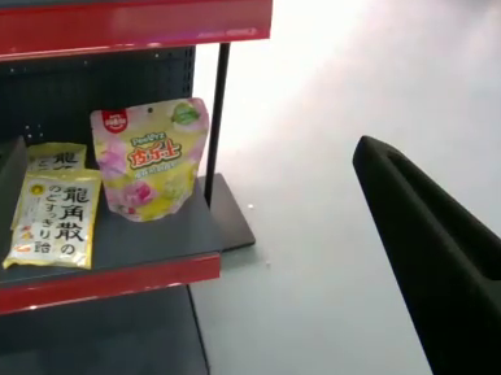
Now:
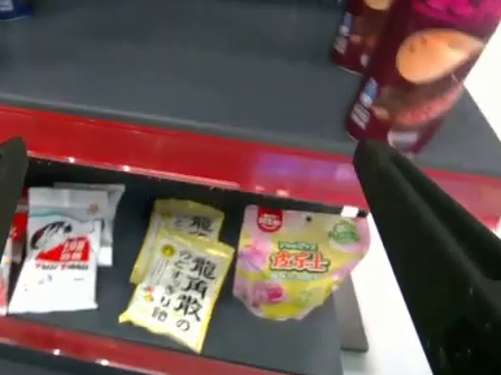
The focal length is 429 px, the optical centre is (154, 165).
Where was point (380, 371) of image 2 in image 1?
[269, 256]
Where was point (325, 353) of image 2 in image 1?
[202, 233]
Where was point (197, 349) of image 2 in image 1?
[87, 266]
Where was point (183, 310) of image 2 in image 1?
[65, 236]
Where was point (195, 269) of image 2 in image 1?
[68, 198]
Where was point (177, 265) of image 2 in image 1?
[49, 199]
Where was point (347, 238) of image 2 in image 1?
[188, 118]
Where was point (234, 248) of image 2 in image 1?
[102, 171]
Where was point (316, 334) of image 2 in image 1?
[191, 220]
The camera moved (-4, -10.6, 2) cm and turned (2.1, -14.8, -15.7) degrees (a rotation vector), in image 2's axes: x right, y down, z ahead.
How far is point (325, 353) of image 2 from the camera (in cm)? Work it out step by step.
In image 1: (202, 233)
Lens distortion: small
Corrected for the turn = (202, 233) rotated by (-2.1, 14.8, 15.7) degrees = (295, 281)
Disparity in y = 281 - 353 = -72 px
Pixels from centre = 281 - 165 = 116 px
Depth = (focal length * move down - pixels from centre * move ahead) / disparity = (429 * (-10.6) - 116 * 2) / (-72) = (-4547.4 - 232) / (-72) = -4779.4 / (-72) = 66.4 cm
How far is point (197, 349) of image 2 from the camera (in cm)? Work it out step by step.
In image 1: (87, 266)
Lens distortion: small
Corrected for the turn = (87, 266) rotated by (-2.1, 14.8, 15.7) degrees = (170, 274)
Disparity in y = 274 - 349 = -75 px
Pixels from centre = 274 - 165 = 109 px
Depth = (focal length * move down - pixels from centre * move ahead) / disparity = (429 * (-10.6) - 109 * 2) / (-75) = (-4547.4 - 218) / (-75) = -4765.4 / (-75) = 63.5 cm
